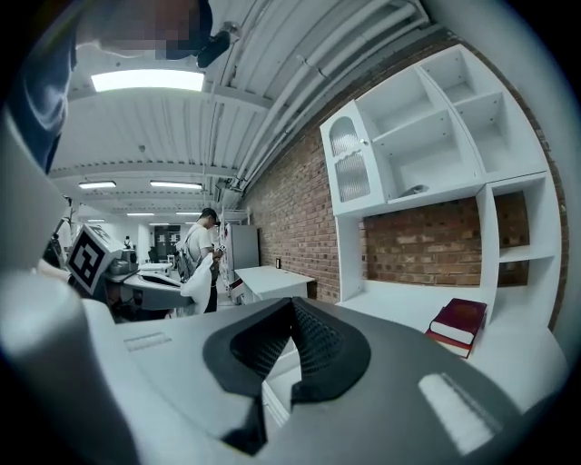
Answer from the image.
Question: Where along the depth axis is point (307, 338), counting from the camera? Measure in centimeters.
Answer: 7cm, roughly.

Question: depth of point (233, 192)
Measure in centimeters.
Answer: 338cm.

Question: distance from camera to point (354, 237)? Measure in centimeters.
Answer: 82cm, roughly.

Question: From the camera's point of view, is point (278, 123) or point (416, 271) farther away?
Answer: Point (278, 123) sits farther back.

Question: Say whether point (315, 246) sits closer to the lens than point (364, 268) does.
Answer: no

